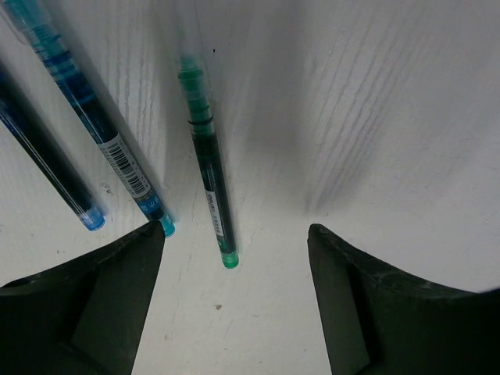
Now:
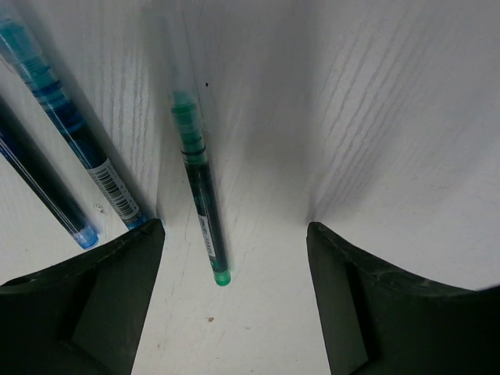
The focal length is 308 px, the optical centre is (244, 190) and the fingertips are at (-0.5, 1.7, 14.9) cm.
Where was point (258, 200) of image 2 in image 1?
[265, 175]
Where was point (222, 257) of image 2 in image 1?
[230, 237]
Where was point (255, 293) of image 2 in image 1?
[263, 277]
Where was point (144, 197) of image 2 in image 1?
[153, 174]
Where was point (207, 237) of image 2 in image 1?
[215, 215]
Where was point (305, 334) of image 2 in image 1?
[314, 322]
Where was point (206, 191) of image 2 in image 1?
[213, 165]
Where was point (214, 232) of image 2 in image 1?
[222, 210]
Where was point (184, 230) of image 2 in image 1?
[191, 210]
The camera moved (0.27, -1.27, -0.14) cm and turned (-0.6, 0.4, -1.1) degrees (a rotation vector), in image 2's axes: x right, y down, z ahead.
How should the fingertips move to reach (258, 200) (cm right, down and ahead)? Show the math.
In image 1: (265, 175)
Lens distortion: small
Corrected for the turn = (265, 175) rotated by (0.6, -0.4, 1.1) degrees = (263, 172)
Disparity in y = 172 - 200 = -28 px
Pixels from centre = 172 - 190 = -18 px
Depth = (focal length * move down - pixels from centre * move ahead) / disparity = (308 * (-1.27) - (-18) * (-0.14)) / (-28) = (-391.16 - 2.52) / (-28) = -393.68 / (-28) = 14.1 cm
Right of the camera = (x - centre x) * depth / focal length = (258 - 244) * 14.1 / 308 = 0.6 cm
Down from the camera = (y - centre y) * depth / focal length = (200 - 190) * 14.1 / 308 = 0.5 cm
Offset = (right, down, depth) - fingertips = (0.6, 0.5, 14.1) - (-0.5, 1.7, 14.9) = (1.1, -1.2, -0.8) cm
Between the fingers? maybe
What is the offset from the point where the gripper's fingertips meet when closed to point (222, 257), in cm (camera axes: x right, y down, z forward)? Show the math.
In image 1: (230, 237)
Lens distortion: small
Corrected for the turn = (230, 237) rotated by (0.6, -0.4, 1.1) degrees = (227, 233)
Disparity in y = 233 - 257 = -24 px
Pixels from centre = 233 - 190 = 43 px
Depth = (focal length * move down - pixels from centre * move ahead) / disparity = (308 * (-1.27) - 43 * (-0.14)) / (-24) = (-391.16 - (-6.02)) / (-24) = -385.14 / (-24) = 16.0 cm
Right of the camera = (x - centre x) * depth / focal length = (222 - 244) * 16.0 / 308 = -1.1 cm
Down from the camera = (y - centre y) * depth / focal length = (257 - 190) * 16.0 / 308 = 3.5 cm
Offset = (right, down, depth) - fingertips = (-1.1, 3.5, 16.0) - (-0.5, 1.7, 14.9) = (-0.6, 1.8, 1.1) cm
Between the fingers? no
